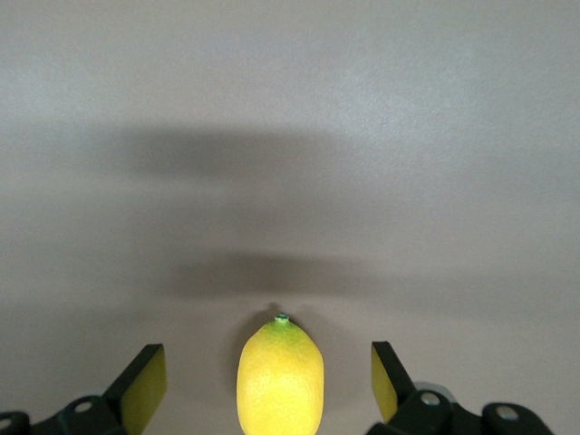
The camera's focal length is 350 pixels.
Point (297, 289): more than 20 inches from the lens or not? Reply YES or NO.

NO

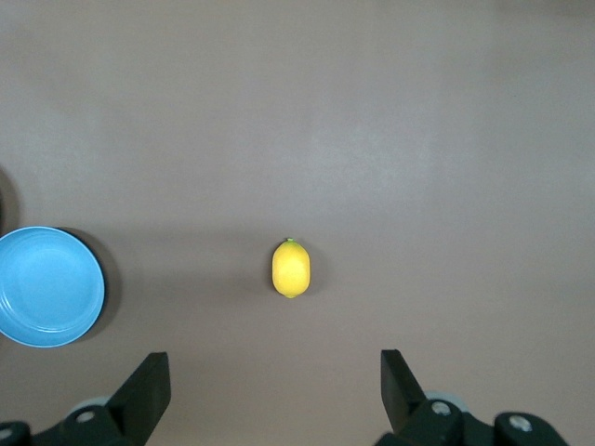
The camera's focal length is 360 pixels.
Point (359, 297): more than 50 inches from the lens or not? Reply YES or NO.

NO

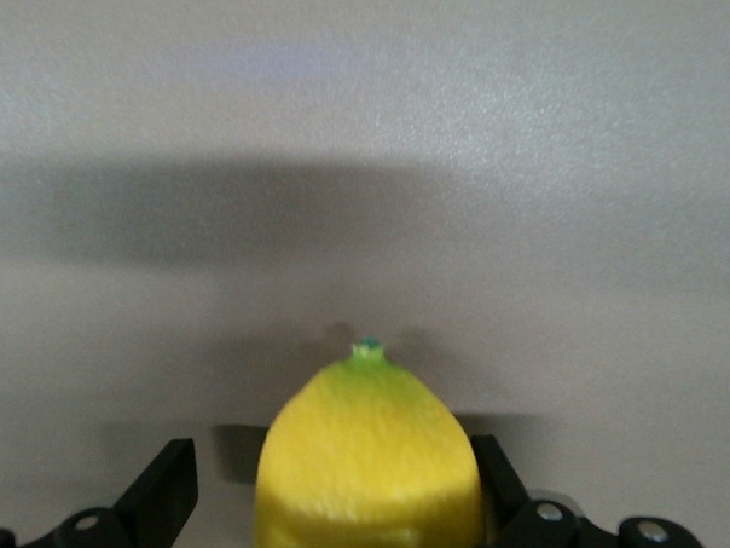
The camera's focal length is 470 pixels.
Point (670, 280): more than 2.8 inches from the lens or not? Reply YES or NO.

YES

